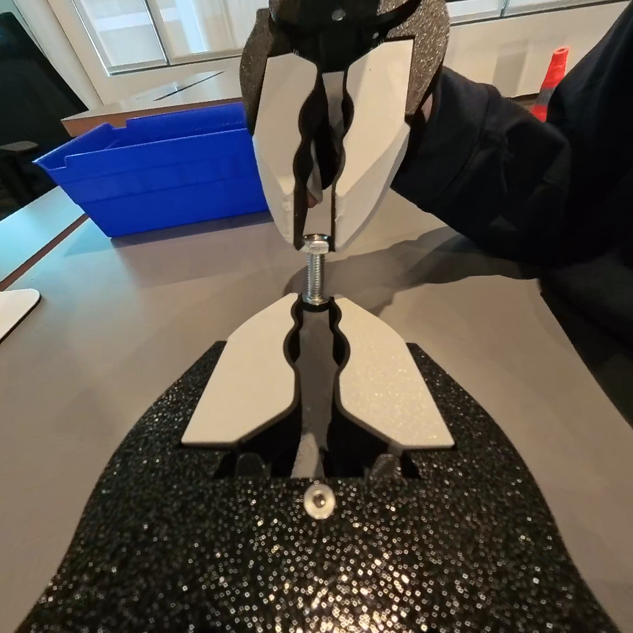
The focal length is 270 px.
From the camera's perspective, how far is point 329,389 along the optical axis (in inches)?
7.22

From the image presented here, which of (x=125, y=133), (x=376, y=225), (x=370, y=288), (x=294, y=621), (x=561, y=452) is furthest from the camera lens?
(x=125, y=133)

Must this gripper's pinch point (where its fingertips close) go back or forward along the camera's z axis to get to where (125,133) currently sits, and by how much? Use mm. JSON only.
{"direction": "forward", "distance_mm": 299}

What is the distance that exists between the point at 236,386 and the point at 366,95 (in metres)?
0.126

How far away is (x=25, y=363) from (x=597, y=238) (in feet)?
1.492

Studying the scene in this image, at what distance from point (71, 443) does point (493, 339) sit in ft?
0.991

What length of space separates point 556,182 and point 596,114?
0.144 ft

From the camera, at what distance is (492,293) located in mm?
231

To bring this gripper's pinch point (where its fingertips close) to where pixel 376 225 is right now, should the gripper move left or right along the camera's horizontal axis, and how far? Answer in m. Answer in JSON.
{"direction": "right", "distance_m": 0.075}

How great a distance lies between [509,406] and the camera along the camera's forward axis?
16.3 cm

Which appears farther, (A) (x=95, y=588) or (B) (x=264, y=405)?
(B) (x=264, y=405)

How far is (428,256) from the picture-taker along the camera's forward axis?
0.907 feet

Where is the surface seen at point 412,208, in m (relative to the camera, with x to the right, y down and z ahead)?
(0.127, -0.142, 0.350)

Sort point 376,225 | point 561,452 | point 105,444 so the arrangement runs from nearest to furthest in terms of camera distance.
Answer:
point 561,452, point 105,444, point 376,225

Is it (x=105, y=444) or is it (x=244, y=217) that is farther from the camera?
(x=244, y=217)

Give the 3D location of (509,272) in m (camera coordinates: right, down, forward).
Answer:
(0.180, -0.041, 0.248)

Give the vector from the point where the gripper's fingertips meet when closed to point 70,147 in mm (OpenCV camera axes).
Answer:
(-320, -210, 201)

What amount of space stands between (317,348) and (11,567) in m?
0.198

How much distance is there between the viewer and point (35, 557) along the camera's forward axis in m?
0.135

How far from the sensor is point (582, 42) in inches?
115.66

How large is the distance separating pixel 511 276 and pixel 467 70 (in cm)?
426.1

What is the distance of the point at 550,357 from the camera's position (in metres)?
0.184

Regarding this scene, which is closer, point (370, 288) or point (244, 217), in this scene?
point (370, 288)

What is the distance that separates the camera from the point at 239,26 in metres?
2.838

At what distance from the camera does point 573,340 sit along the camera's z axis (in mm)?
191

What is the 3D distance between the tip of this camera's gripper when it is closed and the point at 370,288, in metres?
0.119

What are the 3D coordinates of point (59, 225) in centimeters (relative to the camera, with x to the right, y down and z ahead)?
(-41.4, -14.7, 42.7)
